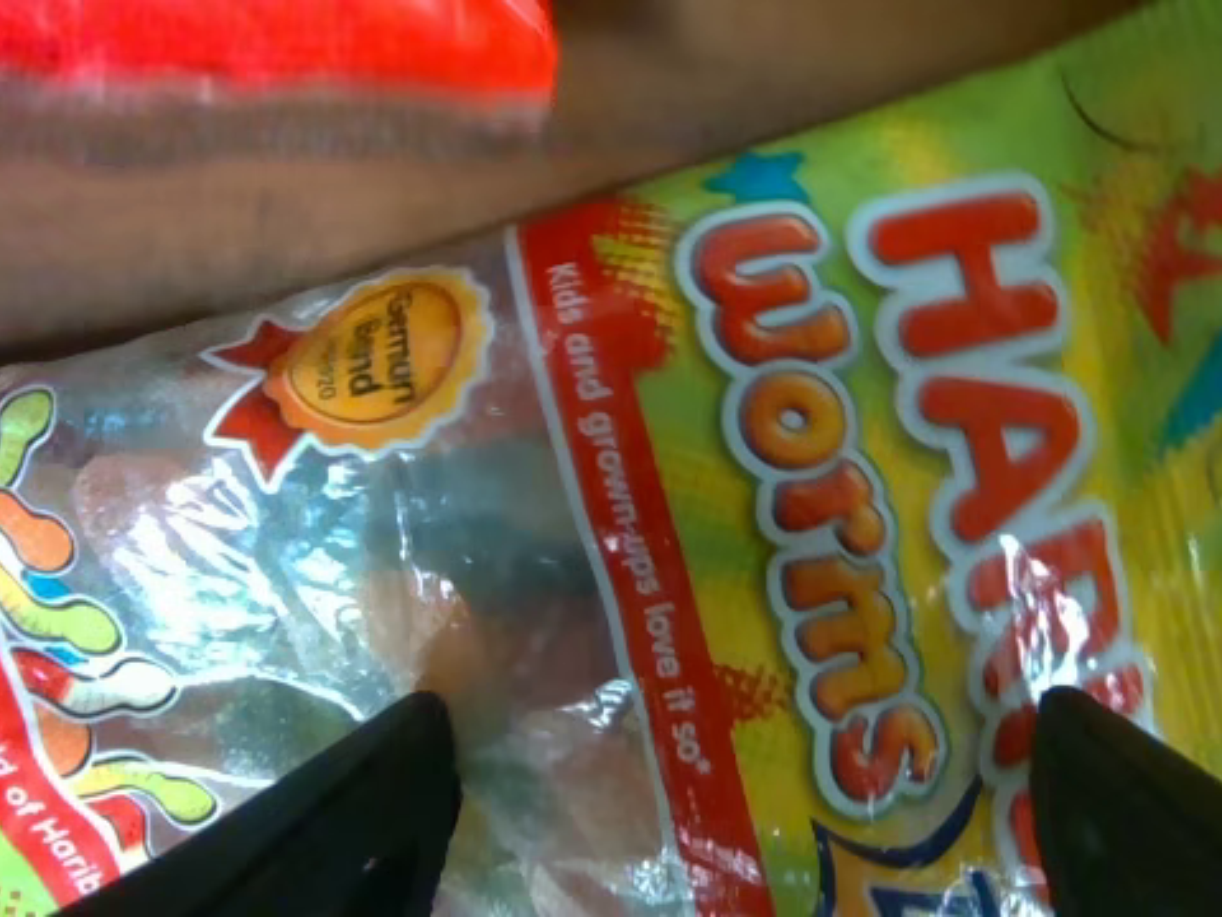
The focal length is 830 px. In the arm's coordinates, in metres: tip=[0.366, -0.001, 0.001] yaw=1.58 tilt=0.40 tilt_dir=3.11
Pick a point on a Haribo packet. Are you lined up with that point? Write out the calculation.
Haribo packet: pixel (833, 447)
Spot straight below the gripper: (726, 758)
Offset right in the image: about 0.012 m
Offset up in the image: about 0.035 m
Image right, in the arm's axes = (cos(yaw), sin(yaw)) = (cos(1.58), sin(1.58)) = (-0.009, 1.000)
Image up, in the arm's axes = (-sin(yaw), cos(yaw)) = (-1.000, -0.009)
Move = offset right * image right + offset up * image up = 0.012 * (-0.009, 1.000) + 0.035 * (-1.000, -0.009) = (-0.035, 0.012) m
New position = tip + move = (0.366, -0.001) + (-0.035, 0.012) = (0.331, 0.011) m
Distance to move = sqrt((-0.035)^2 + 0.012^2) = 0.037 m
Lined up (within 0.02 m)? 0.037 >= 0.02, so no
